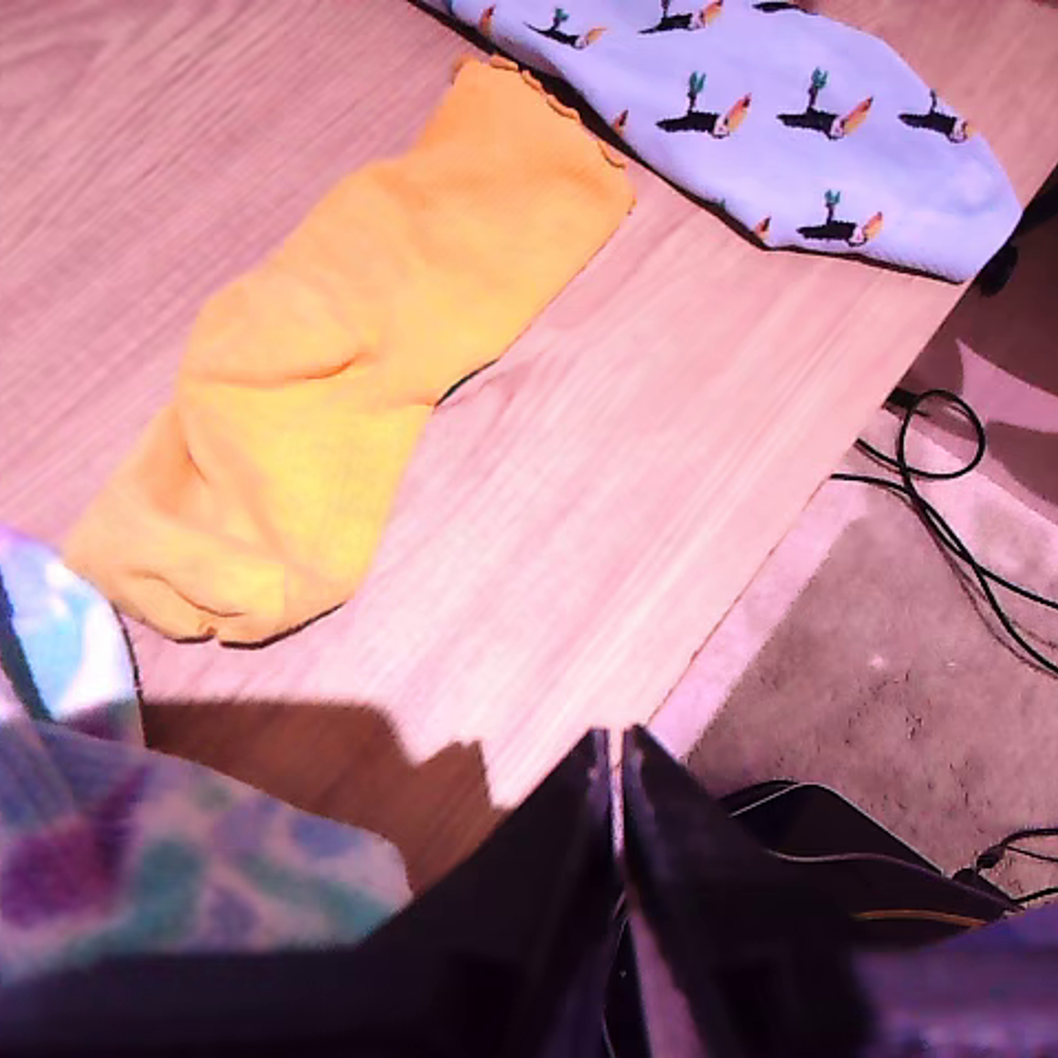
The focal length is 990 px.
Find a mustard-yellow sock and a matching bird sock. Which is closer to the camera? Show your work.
Mustard-yellow sock: at (358, 331), depth ≈ 29.1 cm
Matching bird sock: at (787, 100), depth ≈ 34.9 cm
Depths: 29.1 < 34.9
Answer: mustard-yellow sock
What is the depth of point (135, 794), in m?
0.212
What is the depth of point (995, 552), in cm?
124.0
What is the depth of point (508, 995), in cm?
7.0
